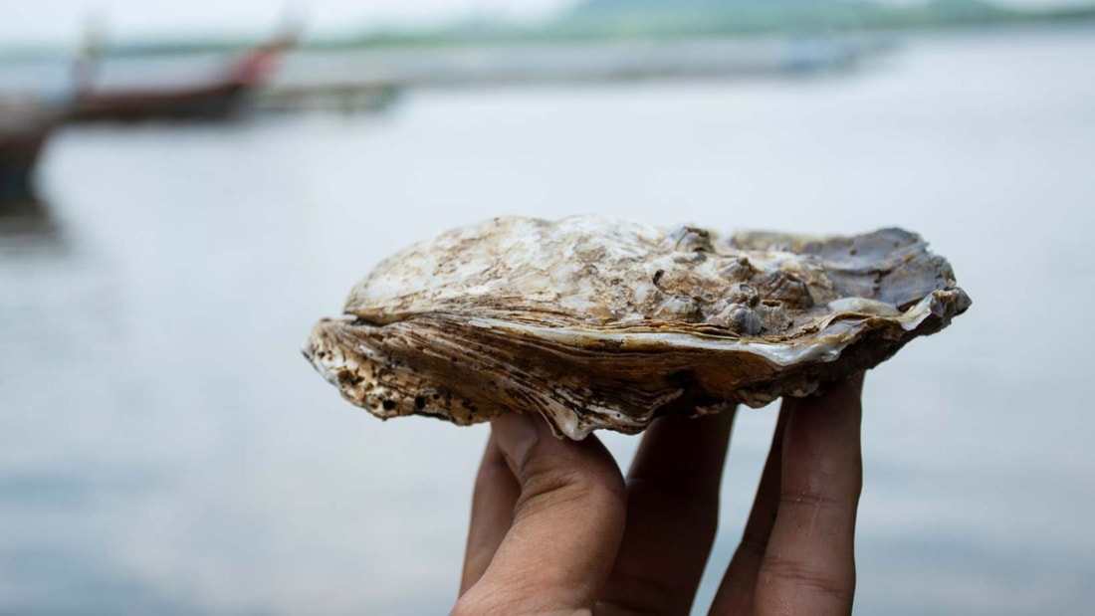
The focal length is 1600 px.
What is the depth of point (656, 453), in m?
0.360
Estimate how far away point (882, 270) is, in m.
0.336
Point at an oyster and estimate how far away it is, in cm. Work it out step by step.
Location: (626, 320)
Opposite edges: (309, 342), (966, 299)
Size in the image = sqrt((966 - 309)^2 + (342 - 299)^2) = 658 px
Physical size ≈ 13.0 cm
Distance = focal length * physical size / size in the image = 1600 * 13.0 / 658 = 31.6 cm
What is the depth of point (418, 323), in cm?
31.9
